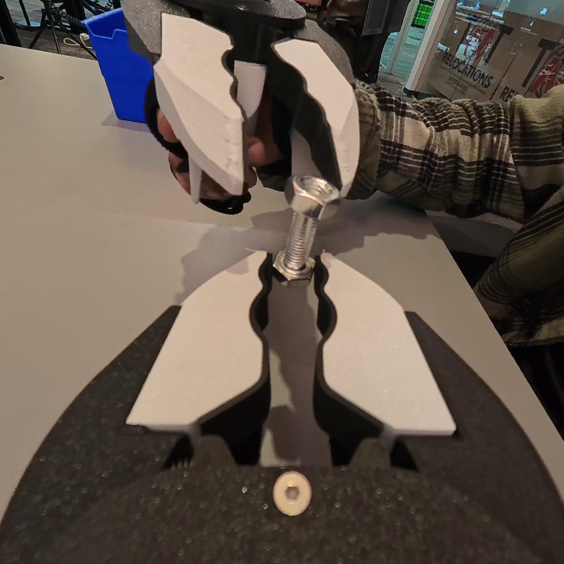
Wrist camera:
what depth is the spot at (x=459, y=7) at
3.197 meters
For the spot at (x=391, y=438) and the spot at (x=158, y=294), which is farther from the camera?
The spot at (x=158, y=294)
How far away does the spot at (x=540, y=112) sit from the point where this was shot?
0.289 meters
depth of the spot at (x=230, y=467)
0.053 meters
